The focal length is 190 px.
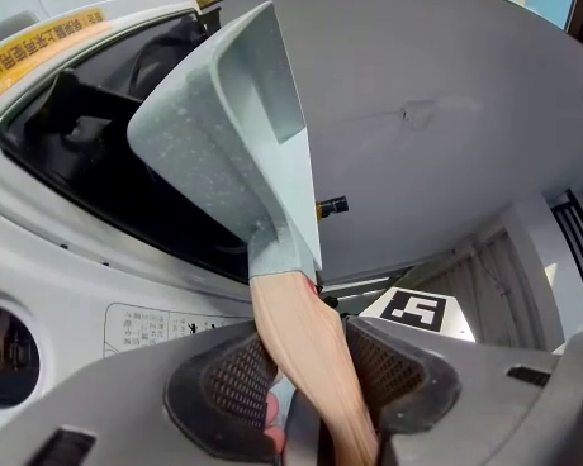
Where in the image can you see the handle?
(303,337)

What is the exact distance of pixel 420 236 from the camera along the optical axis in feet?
4.243

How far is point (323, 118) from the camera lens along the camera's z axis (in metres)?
0.479

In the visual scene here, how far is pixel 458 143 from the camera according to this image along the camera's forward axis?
0.532m

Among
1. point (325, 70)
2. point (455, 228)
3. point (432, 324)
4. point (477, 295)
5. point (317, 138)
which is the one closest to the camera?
point (432, 324)

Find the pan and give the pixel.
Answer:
(224, 120)

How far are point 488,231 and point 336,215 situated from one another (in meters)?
1.586

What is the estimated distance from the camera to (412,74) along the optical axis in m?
0.345

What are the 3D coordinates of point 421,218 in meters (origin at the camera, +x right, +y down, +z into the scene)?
(0.813, -0.090, 1.036)

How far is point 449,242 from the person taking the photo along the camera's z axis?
1522 millimetres

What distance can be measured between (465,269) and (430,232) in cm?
142.8

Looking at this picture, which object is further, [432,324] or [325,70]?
[325,70]

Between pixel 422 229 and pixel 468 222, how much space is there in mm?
465

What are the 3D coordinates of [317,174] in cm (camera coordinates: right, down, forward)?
(9.3, -21.7, 67.5)

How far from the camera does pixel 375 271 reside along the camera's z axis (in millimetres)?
2079

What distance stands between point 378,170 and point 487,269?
2.099 meters

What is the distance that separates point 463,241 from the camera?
61.37 inches

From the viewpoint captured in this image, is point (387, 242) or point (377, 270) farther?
point (377, 270)

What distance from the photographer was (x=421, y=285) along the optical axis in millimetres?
3301
